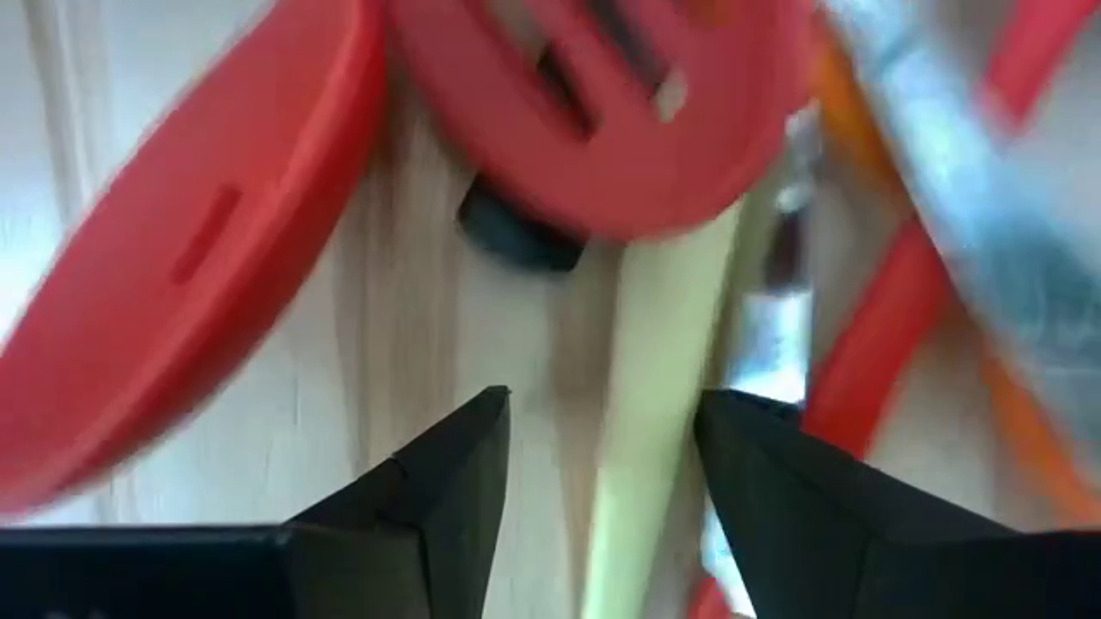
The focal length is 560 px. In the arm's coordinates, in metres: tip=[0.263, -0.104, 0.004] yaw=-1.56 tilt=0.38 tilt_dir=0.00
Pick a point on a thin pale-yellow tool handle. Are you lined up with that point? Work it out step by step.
Thin pale-yellow tool handle: pixel (651, 372)
Where the gripper would land: (607, 412)
Error right in the picture: about 0.008 m
Error up in the picture: about 0.008 m
Picture right, in the arm's axes = (cos(yaw), sin(yaw)) = (cos(-1.56), sin(-1.56)) = (0.011, -1.000)
Picture up, in the arm's axes = (-sin(yaw), cos(yaw)) = (1.000, 0.011)
Move = error right * picture right + error up * picture up = 0.008 * (0.011, -1.000) + 0.008 * (1.000, 0.011) = (0.008, -0.008) m
New position = tip + move = (0.263, -0.104) + (0.008, -0.008) = (0.271, -0.112) m
Distance to move = sqrt(0.008^2 + (-0.008)^2) = 0.011 m
Lined up (within 0.02 m)? 0.011 < 0.02, so yes
